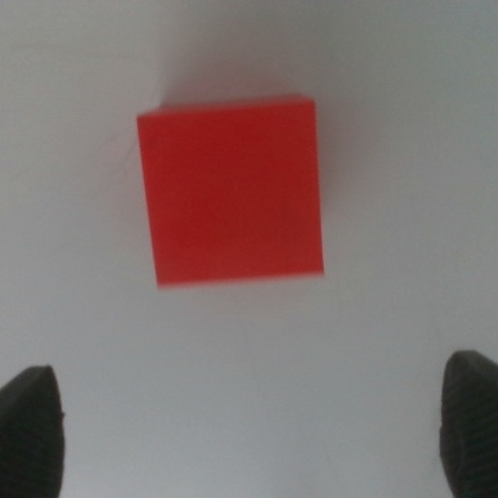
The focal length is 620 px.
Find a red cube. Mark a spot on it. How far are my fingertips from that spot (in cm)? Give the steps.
Where the fingertips would meet: pixel (263, 402), depth ≈ 11.9 cm
Red cube: pixel (233, 190), depth ≈ 17.2 cm
Ahead = object depth − fingertip depth = 17.2 − 11.9 = 5.3 cm
Right of the fingertips ≈ -0.7 cm
Down from the fingertips ≈ -4.6 cm
Total distance = √(ahead² + right² + down²) = √(5.3² + (-0.7)² + (-4.6)²) = 7.1 cm
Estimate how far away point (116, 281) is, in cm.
23.4
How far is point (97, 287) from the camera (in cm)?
23.5
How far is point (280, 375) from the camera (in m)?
0.244
